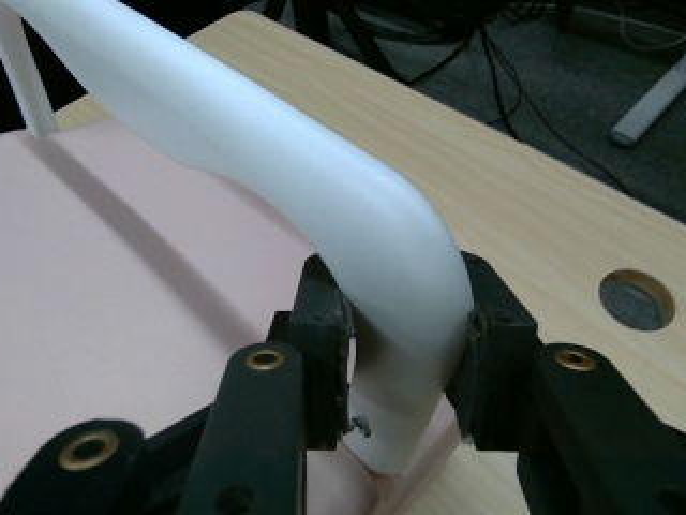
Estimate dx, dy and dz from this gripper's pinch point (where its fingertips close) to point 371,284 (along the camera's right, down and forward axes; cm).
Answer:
(-0.6, -0.2, -2.9)

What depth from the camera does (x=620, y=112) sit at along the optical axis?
51.50 inches

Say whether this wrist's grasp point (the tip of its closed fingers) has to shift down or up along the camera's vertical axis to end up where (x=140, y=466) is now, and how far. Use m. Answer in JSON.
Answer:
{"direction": "down", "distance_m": 0.020}

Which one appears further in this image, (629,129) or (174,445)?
(629,129)

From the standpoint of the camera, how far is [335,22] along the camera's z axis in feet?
5.355

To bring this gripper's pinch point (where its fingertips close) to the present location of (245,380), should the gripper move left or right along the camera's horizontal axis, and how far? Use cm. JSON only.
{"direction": "left", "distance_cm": 2.5}

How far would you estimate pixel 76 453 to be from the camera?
58 millimetres

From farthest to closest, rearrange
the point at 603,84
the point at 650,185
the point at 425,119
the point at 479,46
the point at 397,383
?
the point at 479,46, the point at 603,84, the point at 650,185, the point at 425,119, the point at 397,383

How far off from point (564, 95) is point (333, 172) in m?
1.524

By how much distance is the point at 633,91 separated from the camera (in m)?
1.354

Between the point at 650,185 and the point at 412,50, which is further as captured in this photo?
the point at 412,50

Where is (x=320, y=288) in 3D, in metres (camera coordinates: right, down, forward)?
(-0.004, 0.006, 0.087)

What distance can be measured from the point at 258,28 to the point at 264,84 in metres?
0.113

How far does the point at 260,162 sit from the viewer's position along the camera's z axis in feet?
0.288

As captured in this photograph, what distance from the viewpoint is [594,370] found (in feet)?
0.226

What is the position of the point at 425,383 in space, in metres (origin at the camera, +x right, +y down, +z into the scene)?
(0.016, 0.024, 0.089)

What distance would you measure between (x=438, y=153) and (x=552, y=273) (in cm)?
14.8

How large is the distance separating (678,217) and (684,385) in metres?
1.020

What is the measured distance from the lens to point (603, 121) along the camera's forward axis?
4.256ft

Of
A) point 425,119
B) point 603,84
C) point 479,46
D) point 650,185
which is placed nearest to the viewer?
point 425,119

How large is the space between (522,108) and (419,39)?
1.473 feet

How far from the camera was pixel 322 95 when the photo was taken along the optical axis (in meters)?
0.476

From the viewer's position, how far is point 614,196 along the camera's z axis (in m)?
0.374

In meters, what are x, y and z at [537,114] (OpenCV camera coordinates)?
(0.563, -0.413, 1.335)

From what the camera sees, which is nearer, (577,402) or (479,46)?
(577,402)

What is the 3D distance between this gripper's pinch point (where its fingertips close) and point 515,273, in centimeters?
25.7

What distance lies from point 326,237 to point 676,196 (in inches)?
52.93
